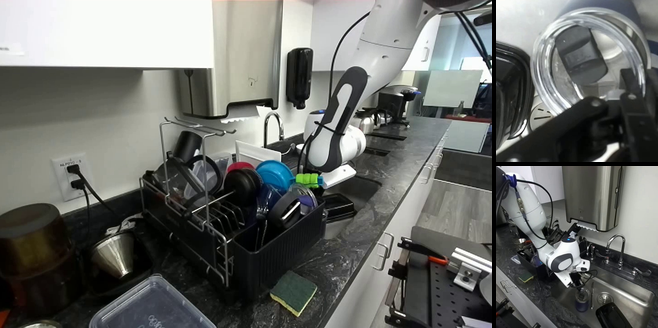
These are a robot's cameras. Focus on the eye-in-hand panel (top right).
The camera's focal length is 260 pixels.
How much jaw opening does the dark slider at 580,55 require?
That'd be about 3.0 cm.
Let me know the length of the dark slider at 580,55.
That's around 4.6 cm.
